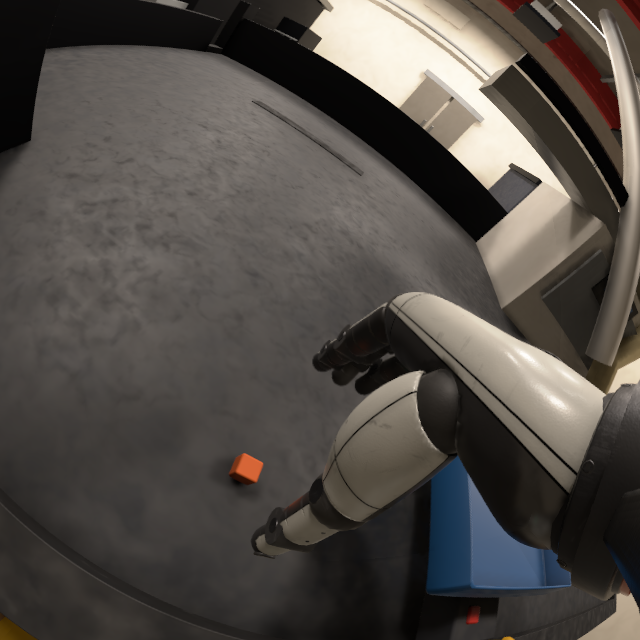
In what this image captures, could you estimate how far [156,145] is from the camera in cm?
54.3

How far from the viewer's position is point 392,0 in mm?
3373

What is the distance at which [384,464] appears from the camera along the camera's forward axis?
0.097m

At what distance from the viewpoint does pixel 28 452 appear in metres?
0.176

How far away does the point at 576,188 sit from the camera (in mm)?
997

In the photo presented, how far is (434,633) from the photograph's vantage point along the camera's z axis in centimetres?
21.6

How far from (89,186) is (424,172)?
6.568 ft

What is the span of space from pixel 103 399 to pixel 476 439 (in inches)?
12.96

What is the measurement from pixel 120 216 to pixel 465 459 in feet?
1.697

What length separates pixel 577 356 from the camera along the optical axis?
1377 mm

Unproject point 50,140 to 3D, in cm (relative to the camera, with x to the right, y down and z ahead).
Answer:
(-53.8, -35.8, 36.5)

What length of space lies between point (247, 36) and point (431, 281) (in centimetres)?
215.4

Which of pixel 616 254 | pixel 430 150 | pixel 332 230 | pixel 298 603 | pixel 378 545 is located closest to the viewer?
pixel 298 603

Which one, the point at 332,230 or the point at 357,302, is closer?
the point at 357,302

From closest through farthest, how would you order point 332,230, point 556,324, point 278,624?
point 278,624 < point 332,230 < point 556,324

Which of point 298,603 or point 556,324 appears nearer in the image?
point 298,603

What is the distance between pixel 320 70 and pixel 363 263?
1.748 metres

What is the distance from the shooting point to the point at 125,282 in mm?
345

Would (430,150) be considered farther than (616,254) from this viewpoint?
Yes

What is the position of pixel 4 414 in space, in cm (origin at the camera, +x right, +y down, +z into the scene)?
(-31.0, 9.3, 17.5)

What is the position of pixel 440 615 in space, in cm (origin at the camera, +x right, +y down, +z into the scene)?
(15.1, 36.9, 23.4)

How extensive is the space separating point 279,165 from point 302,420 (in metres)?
0.724

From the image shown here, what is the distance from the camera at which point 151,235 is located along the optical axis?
0.411 meters
